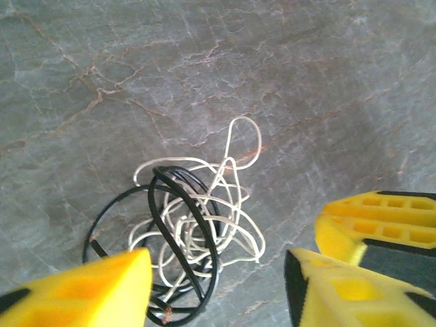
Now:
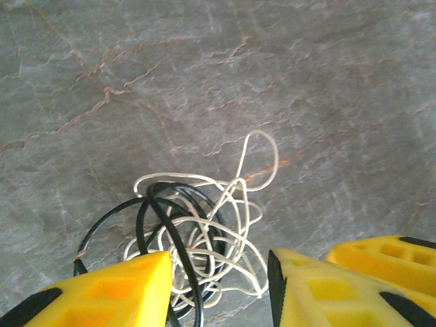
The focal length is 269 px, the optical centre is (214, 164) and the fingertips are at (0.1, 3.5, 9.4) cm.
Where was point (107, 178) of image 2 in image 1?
[106, 171]
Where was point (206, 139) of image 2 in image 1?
[193, 131]
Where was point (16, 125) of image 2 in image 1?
[15, 126]
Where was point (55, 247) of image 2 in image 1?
[62, 240]
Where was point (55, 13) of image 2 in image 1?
[45, 21]
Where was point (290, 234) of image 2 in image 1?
[274, 212]
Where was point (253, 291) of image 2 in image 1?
[252, 257]
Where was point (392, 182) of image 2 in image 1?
[354, 160]
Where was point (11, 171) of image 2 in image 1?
[13, 170]
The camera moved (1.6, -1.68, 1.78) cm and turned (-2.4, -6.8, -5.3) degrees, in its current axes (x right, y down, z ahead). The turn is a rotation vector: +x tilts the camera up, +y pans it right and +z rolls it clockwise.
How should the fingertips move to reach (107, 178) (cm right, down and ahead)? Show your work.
Same point in image 1: (106, 171)
Lens distortion: small
Without the rotation = (106, 171) rotated by (2.4, 6.8, 5.3) degrees = (142, 151)
Disparity in x = 142 - 107 = 35 px
Pixels from centre = 142 - 214 = -72 px
Depth = (focal length * move right - pixels from centre * move ahead) / disparity = (269 * 1.6 - (-72) * 1.78) / 35 = (430.4 - (-128.16)) / 35 = 558.56 / 35 = 16.0 cm
Right of the camera = (x - centre x) * depth / focal length = (107 - 214) * 16.0 / 269 = -6.4 cm
Down from the camera = (y - centre y) * depth / focal length = (178 - 164) * 16.0 / 269 = 0.8 cm
From the fingertips = (right, down, depth) - fingertips = (-6.4, 0.8, 16.0) - (0.1, 3.5, 9.4) = (-6.5, -2.7, 6.6) cm
Between the fingers? no
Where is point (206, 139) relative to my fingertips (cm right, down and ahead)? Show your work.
Same point in image 1: (193, 131)
Lens distortion: small
Without the rotation = (193, 131) rotated by (2.4, 6.8, 5.3) degrees = (229, 119)
Disparity in x = 229 - 206 = 23 px
Pixels from centre = 229 - 214 = 15 px
Depth = (focal length * move right - pixels from centre * move ahead) / disparity = (269 * 1.6 - 15 * 1.78) / 23 = (430.4 - 26.7) / 23 = 403.7 / 23 = 17.6 cm
Right of the camera = (x - centre x) * depth / focal length = (206 - 214) * 17.6 / 269 = -0.5 cm
Down from the camera = (y - centre y) * depth / focal length = (139 - 164) * 17.6 / 269 = -1.6 cm
From the fingertips = (right, down, depth) - fingertips = (-0.5, -1.6, 17.6) - (0.1, 3.5, 9.4) = (-0.6, -5.1, 8.2) cm
Between the fingers? no
